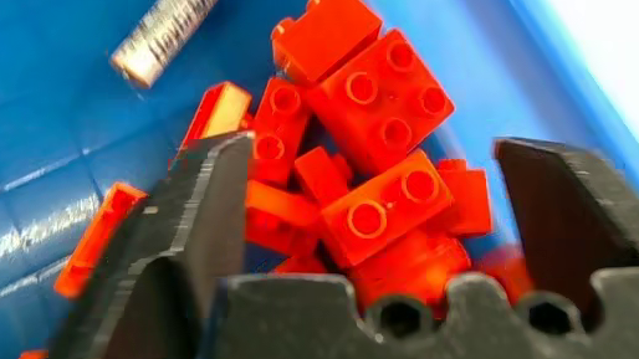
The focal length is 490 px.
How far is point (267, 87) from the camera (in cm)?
14.9
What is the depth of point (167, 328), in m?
0.06
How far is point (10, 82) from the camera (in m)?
0.15
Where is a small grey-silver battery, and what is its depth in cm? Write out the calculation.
Pixel: (179, 11)
Edge pixels: (155, 3), (192, 33)
Apparent span = √((192 − 155)² + (33 − 3)²) = 48 px
Actual span ≈ 1.4 cm
Distance from the camera = focal length × actual span / apparent span = 490 × 1.4 / 48 = 14.3 cm
